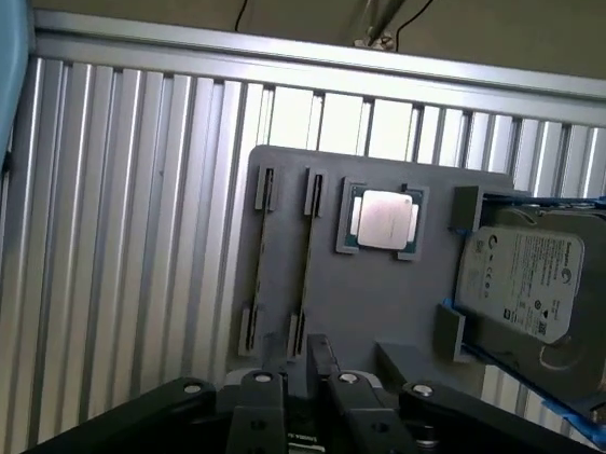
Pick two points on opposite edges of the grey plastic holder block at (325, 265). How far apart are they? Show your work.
Physical span ≈ 17.3 cm
Endpoints: (239, 256), (455, 280)
Span in the image = √((455 - 239)² + (280 - 256)²) = 217 px
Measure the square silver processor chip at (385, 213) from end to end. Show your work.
Physical span ≈ 4.3 cm
Endpoints: (382, 248), (388, 191)
Span in the image = √((388 - 382)² + (248 - 191)²) = 57 px
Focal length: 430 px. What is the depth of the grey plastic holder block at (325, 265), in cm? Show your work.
Depth = focal length · physical span / span in the image = 430 · 17.3 / 217 = 34.3 cm
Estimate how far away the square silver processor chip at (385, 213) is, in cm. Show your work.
Depth = focal length · physical span / span in the image = 430 · 4.3 / 57 = 32.4 cm
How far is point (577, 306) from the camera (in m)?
0.209
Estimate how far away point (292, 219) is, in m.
0.333
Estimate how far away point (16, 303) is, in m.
0.342
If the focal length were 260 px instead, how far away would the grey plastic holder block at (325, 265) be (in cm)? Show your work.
Depth = focal length · physical span / span in the image = 260 · 17.3 / 217 = 20.7 cm
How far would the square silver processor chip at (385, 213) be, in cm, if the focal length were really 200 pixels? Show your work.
Depth = focal length · physical span / span in the image = 200 · 4.3 / 57 = 15.1 cm
